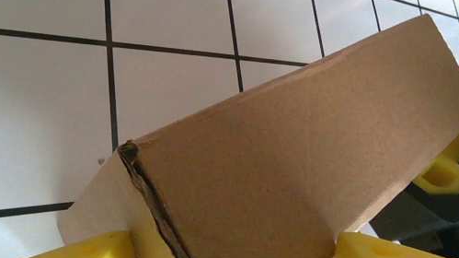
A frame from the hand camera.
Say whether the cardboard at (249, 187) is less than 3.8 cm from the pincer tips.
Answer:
Yes.
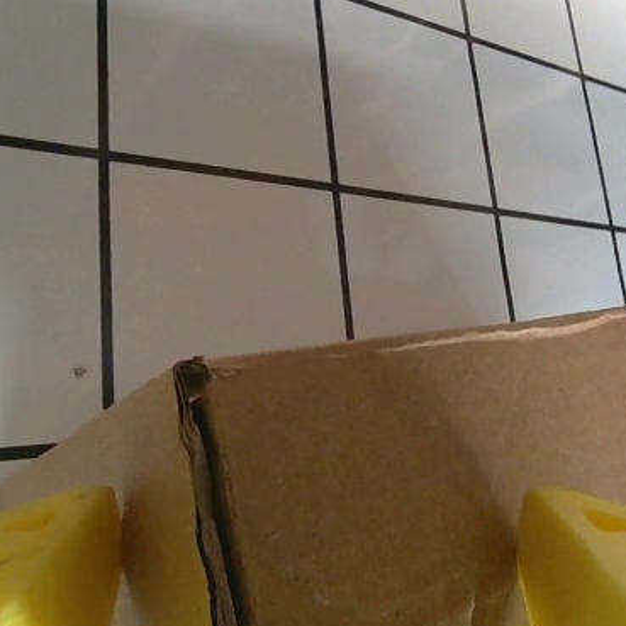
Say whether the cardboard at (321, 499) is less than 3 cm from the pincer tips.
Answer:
Yes.
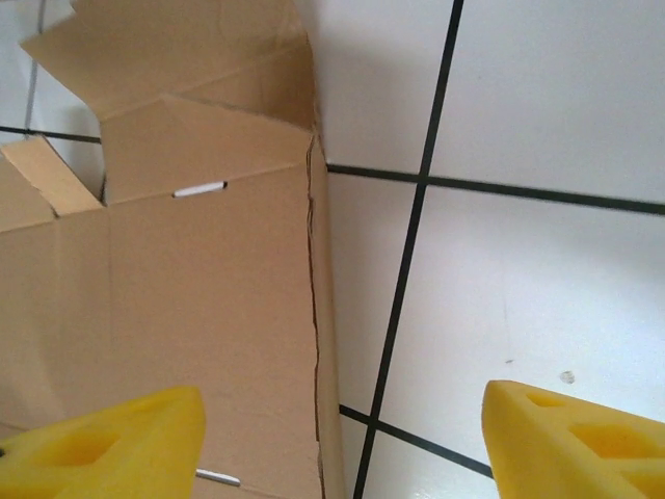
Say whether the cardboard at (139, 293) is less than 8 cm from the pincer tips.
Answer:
No.
